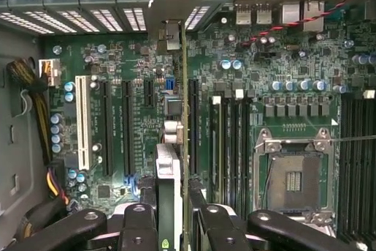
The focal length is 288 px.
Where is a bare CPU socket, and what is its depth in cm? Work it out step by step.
Location: (292, 178)
Opposite edges: (253, 171), (332, 171)
Span in pixels = 332 - 253 = 79 px
Real span ≈ 7.7 cm
Distance from the camera = focal length * real span / span in pixels = 288 * 7.7 / 79 = 28.1 cm
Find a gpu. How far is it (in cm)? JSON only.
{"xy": [170, 178], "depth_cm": 13.2}
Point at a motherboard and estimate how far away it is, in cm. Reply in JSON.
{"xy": [285, 111], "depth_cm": 26.7}
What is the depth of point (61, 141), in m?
0.271
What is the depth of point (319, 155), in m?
0.269
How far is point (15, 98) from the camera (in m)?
0.223
